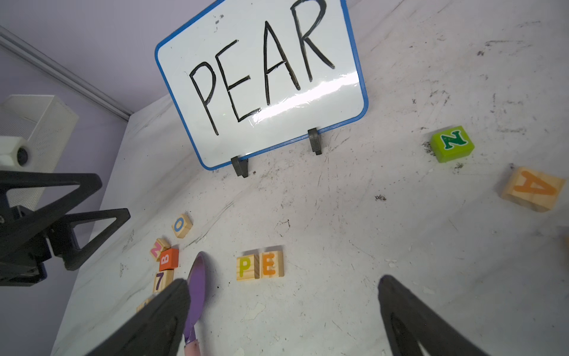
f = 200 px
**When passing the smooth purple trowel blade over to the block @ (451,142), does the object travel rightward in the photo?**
Yes.

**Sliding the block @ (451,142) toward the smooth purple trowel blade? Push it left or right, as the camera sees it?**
Left.

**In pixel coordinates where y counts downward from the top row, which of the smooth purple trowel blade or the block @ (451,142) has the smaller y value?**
The block.

